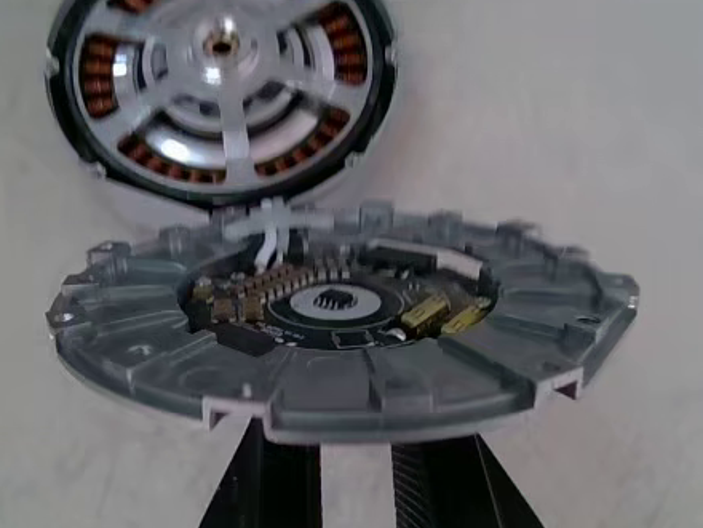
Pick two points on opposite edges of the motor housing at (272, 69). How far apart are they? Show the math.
Actual size ≈ 9.2 cm
Edges: (47, 58), (394, 75)
Size in pixels = sqrt((394 - 47)^2 + (75 - 58)^2) = 347 px
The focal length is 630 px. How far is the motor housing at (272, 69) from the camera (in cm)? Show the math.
Depth = focal length * actual size / size in pixels = 630 * 9.2 / 347 = 16.7 cm
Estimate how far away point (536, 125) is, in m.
0.197
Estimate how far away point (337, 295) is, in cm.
11.3
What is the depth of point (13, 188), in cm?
18.5
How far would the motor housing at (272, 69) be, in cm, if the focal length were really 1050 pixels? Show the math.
Depth = focal length * actual size / size in pixels = 1050 * 9.2 / 347 = 27.8 cm
